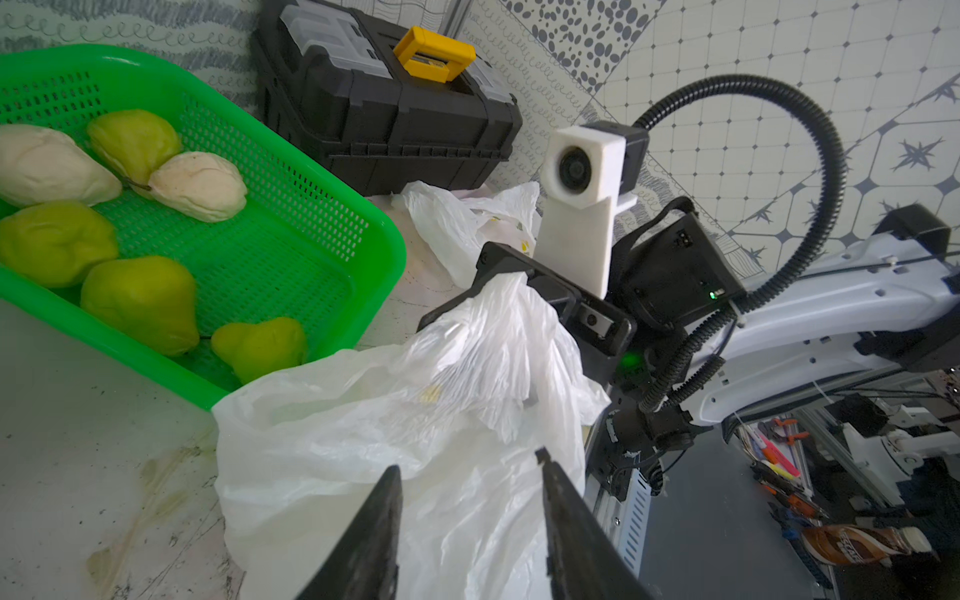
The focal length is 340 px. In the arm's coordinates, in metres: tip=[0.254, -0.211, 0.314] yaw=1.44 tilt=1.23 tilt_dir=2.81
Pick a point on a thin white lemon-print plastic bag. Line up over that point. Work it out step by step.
Thin white lemon-print plastic bag: at (448, 405)
Spot straight below the gripper: (311, 563)
Error right in the image ≈ 0.005 m
Error up in the image ≈ 0.033 m
Image right, in the arm's axes = (cos(yaw), sin(yaw)) = (cos(1.44), sin(1.44)) = (0.130, 0.991)
Image up, in the arm's axes = (-sin(yaw), cos(yaw)) = (-0.991, 0.130)
Move = error right × image right + error up × image up = 0.005 × (0.130, 0.991) + 0.033 × (-0.991, 0.130) = (-0.032, 0.009) m
Target = tip + move = (0.254, -0.211) + (-0.032, 0.009) = (0.222, -0.202) m
Distance to move = √((-0.032)² + 0.009²) = 0.033 m
Already lined up (within 0.02 m)? 0.033 ≥ 0.02, so no
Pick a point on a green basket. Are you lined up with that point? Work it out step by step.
Green basket: at (308, 257)
Spot straight below the gripper: (311, 563)
Error right in the image ≈ -0.094 m
Error up in the image ≈ 0.299 m
Image right, in the arm's axes = (cos(yaw), sin(yaw)) = (cos(1.44), sin(1.44)) = (0.130, 0.991)
Image up, in the arm's axes = (-sin(yaw), cos(yaw)) = (-0.991, 0.130)
Move = error right × image right + error up × image up = -0.094 × (0.130, 0.991) + 0.299 × (-0.991, 0.130) = (-0.309, -0.054) m
Target = tip + move = (0.254, -0.211) + (-0.309, -0.054) = (-0.055, -0.265) m
Distance to move = √((-0.309)² + (-0.054)²) = 0.314 m
Lined up (within 0.02 m)? 0.314 ≥ 0.02, so no
